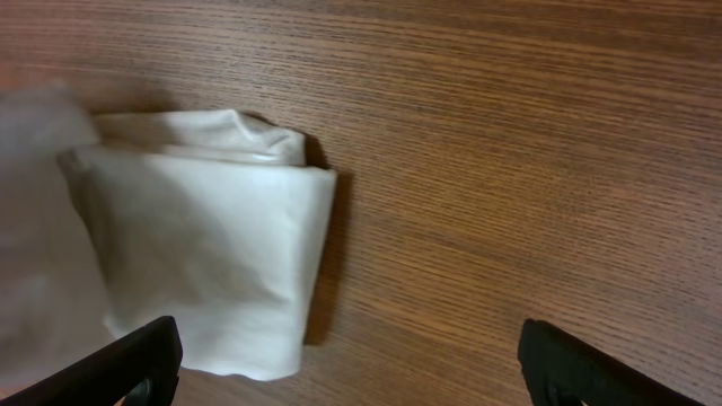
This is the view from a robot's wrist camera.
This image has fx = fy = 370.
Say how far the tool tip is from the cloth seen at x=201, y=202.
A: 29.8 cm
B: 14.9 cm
B: 14.9 cm
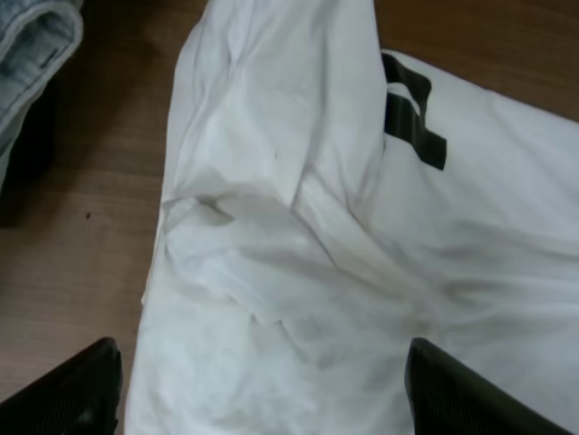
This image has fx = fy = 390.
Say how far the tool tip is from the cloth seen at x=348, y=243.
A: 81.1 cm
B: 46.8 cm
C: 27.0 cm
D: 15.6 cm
D: 15.6 cm
